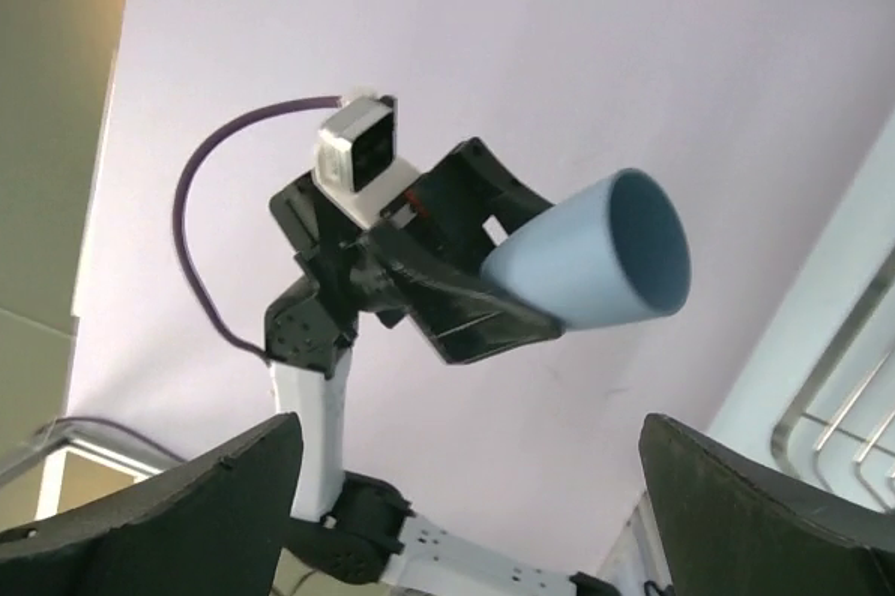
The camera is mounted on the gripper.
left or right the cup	right
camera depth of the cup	27.4 cm
